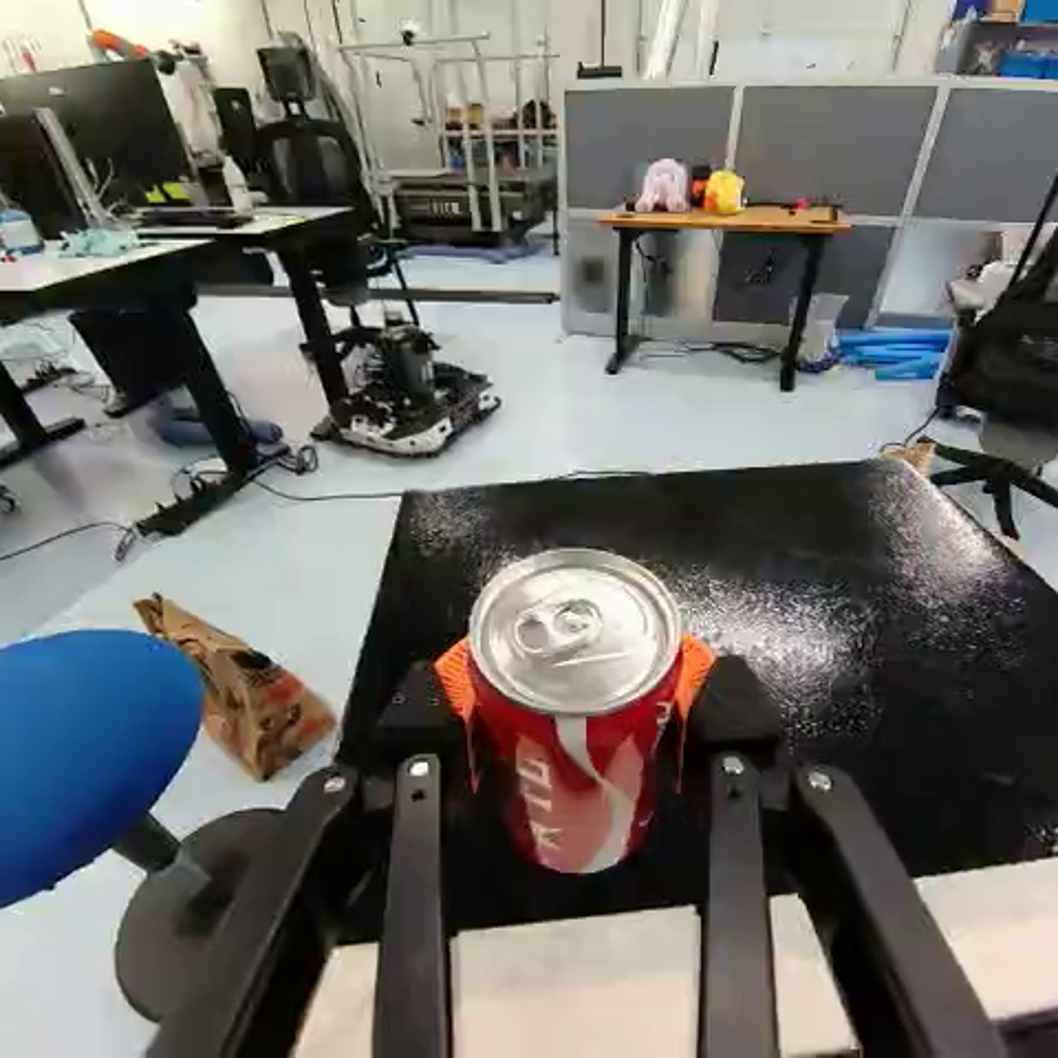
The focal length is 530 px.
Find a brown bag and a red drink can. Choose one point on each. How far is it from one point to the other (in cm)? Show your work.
Brown bag: pixel (265, 715), depth ≈ 99.9 cm
Red drink can: pixel (574, 638), depth ≈ 14.3 cm
Difference in the image plane ≈ 65.1 cm
Depth difference = 99.9 − 14.3 = 85.6 cm
Total distance = √(difference in the image plane² + depth difference²) = √(65.1² + 85.6²) = 107.5 cm
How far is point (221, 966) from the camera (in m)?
0.086
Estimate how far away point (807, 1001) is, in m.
0.192
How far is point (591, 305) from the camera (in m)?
3.132
